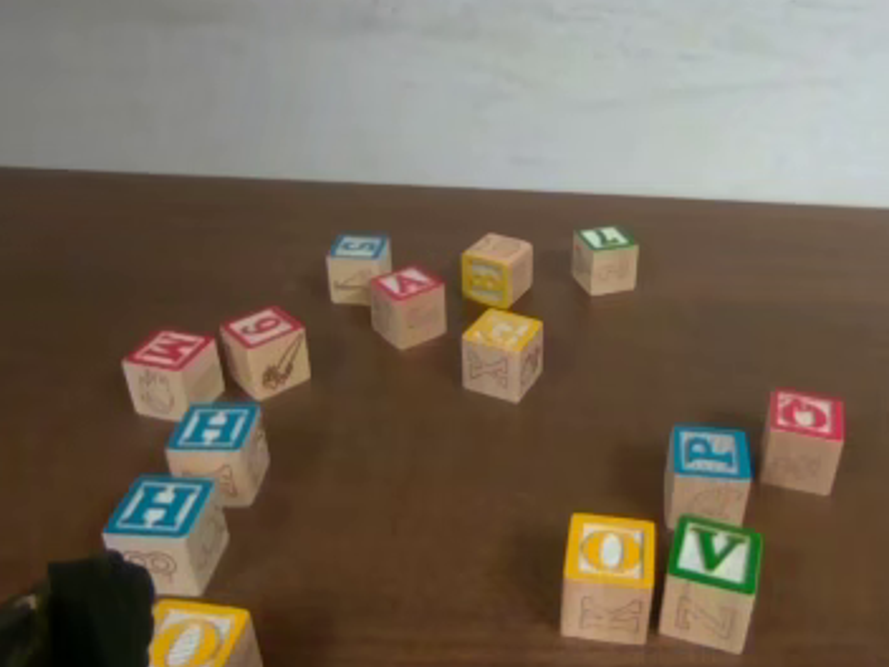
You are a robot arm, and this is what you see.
Estimate the block at column 607, row 612's real width, not how big it looks in the image. No need to be exact. Don't use digits. three centimetres
If I drew a straight line from the small cube at column 167, row 526 to the block at column 607, row 612, how long would it be? No need to be exact. Don't use digits. fifteen centimetres
